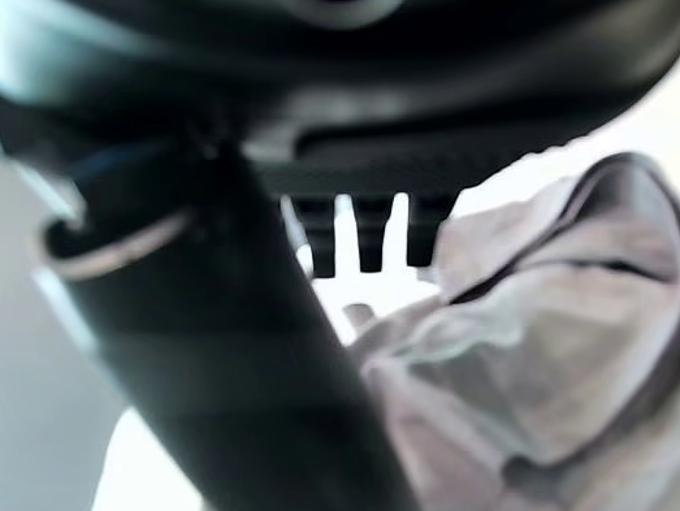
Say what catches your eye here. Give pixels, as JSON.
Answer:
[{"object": "garment", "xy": [577, 356]}]

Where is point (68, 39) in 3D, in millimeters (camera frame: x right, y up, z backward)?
(-30, 24, -48)

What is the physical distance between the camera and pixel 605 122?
0.06 m

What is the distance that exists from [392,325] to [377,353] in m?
0.02

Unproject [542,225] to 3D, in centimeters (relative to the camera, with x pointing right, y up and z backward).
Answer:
(11.1, 1.6, -20.9)

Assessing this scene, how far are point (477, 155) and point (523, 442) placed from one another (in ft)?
0.36

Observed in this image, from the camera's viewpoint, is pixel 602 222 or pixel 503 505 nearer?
pixel 503 505

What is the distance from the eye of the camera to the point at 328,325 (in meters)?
0.06

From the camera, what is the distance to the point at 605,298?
157 mm

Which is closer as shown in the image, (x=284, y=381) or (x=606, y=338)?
(x=284, y=381)

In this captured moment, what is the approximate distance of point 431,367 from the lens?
0.16 metres

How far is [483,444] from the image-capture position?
0.437 feet

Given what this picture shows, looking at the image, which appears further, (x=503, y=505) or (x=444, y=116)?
(x=503, y=505)

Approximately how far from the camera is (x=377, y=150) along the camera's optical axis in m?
0.07

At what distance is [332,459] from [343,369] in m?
0.01

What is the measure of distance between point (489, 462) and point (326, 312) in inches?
4.08

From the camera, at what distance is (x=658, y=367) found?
0.13 metres

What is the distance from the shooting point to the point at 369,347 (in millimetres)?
191
